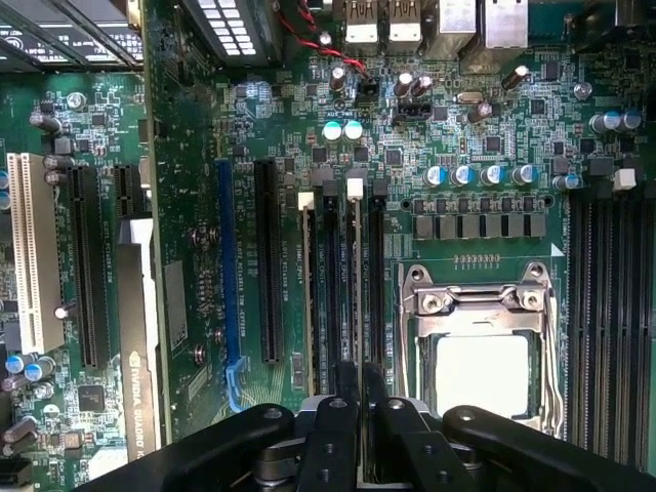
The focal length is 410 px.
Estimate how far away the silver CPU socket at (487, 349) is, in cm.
19.2
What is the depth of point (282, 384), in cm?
19.0
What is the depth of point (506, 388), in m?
0.184
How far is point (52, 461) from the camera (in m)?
0.190
